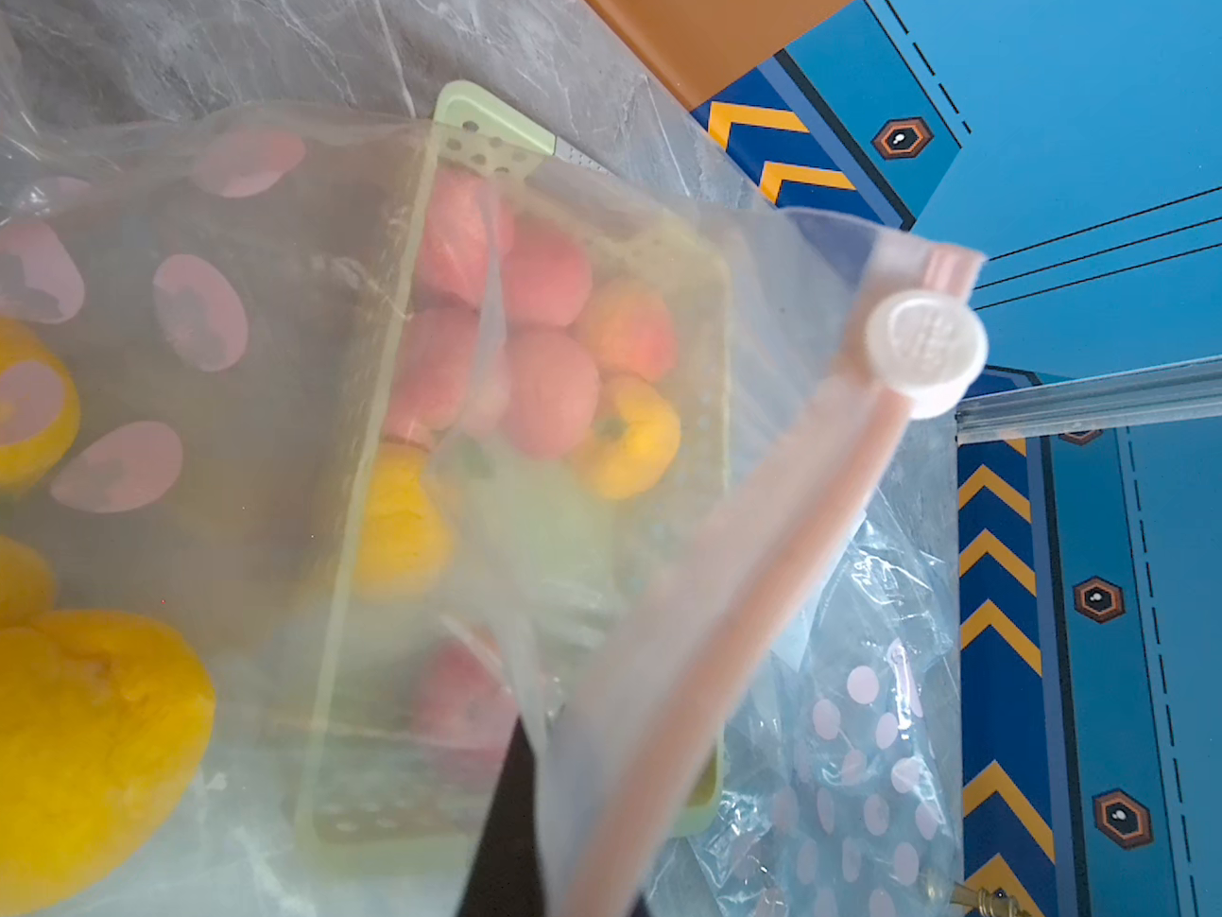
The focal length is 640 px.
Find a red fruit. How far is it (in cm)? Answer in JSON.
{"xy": [453, 250], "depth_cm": 30.2}
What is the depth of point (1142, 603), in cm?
67.1
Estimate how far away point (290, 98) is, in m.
0.325
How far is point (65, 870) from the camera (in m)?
0.159
